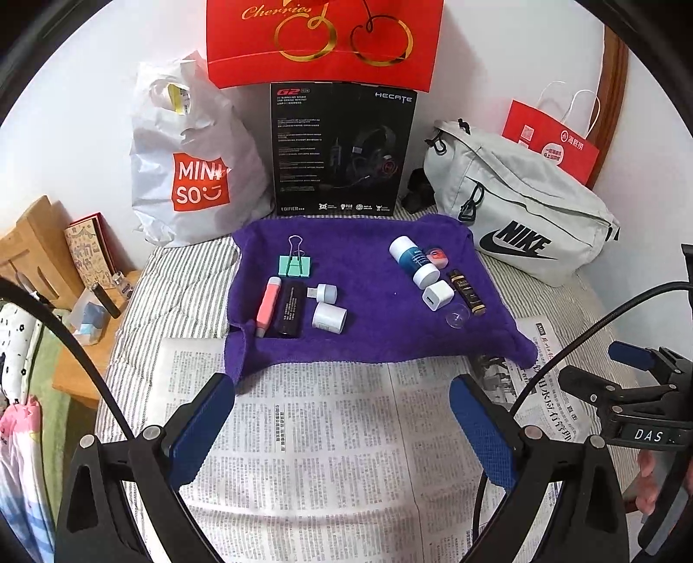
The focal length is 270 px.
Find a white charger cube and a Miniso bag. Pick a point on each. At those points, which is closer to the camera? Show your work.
White charger cube: at (438, 294), depth ≈ 31.3 cm
Miniso bag: at (198, 170), depth ≈ 28.0 cm
Compare the depths: 28.0 < 31.3
Closer: Miniso bag
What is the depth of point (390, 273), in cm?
36.3
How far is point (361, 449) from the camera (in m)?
0.224
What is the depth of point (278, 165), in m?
0.363
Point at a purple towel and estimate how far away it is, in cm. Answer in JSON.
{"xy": [390, 325], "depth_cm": 31.0}
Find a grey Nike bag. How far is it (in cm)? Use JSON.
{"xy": [528, 214], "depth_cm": 33.1}
